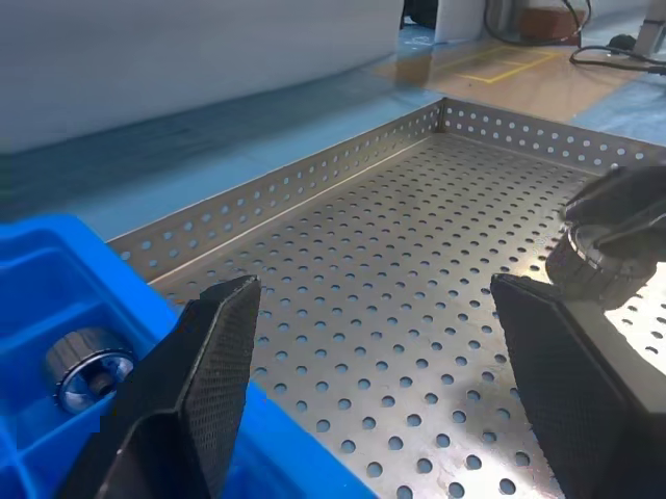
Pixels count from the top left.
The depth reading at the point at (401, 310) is 247 millimetres.
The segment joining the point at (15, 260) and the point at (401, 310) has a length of 211 millimetres.
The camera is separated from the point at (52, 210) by 339 millimetres.
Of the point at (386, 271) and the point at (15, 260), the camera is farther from the point at (386, 271).
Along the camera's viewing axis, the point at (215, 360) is 73 millimetres out.
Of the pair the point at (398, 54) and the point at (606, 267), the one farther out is the point at (398, 54).
